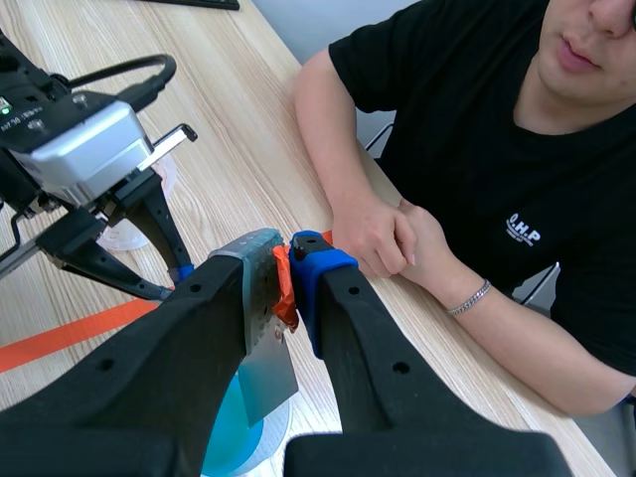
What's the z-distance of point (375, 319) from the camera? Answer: 80 mm
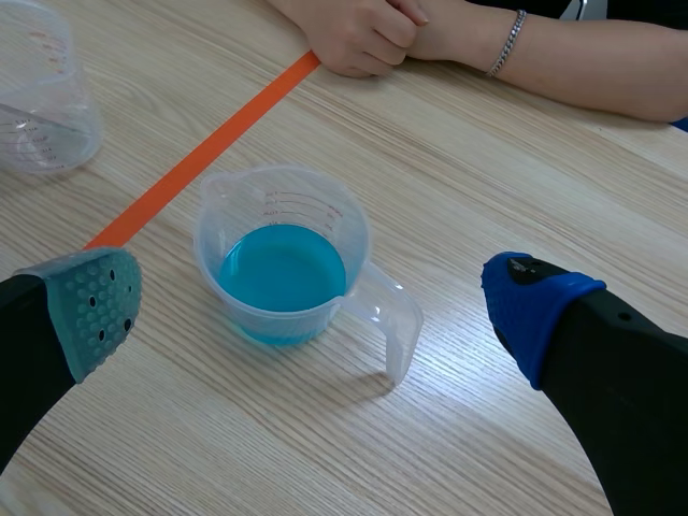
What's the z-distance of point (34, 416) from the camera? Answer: 81 mm
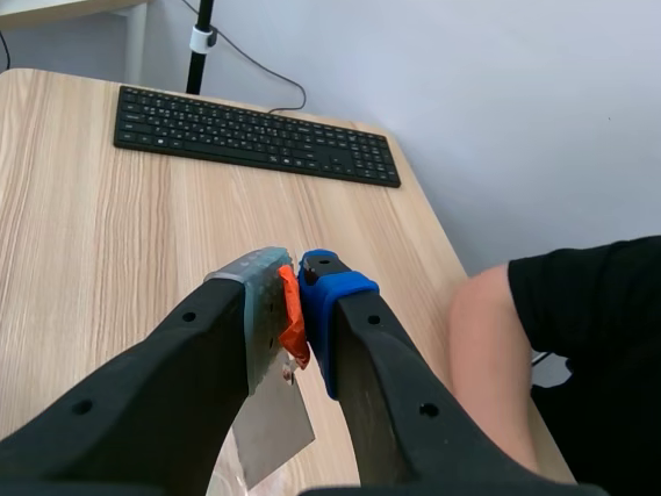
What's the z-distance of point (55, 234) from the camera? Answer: 461 mm
